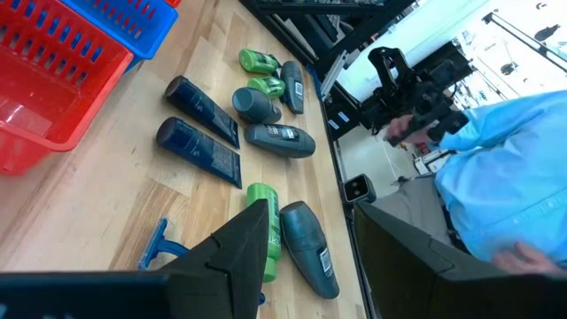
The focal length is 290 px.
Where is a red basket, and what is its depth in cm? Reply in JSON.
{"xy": [64, 62], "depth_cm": 20.4}
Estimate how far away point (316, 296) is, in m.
0.297
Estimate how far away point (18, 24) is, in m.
0.185
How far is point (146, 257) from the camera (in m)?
0.181
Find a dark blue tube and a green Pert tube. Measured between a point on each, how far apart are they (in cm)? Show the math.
Dark blue tube: pixel (180, 137), depth ≈ 24.1 cm
Green Pert tube: pixel (260, 190), depth ≈ 28.9 cm
Offset in the image plane ≈ 8.1 cm
Depth offset = 28.9 − 24.1 = 4.8 cm
Total distance = √(offset in the image plane² + depth offset²) = √(8.1² + 4.8²) = 9.4 cm
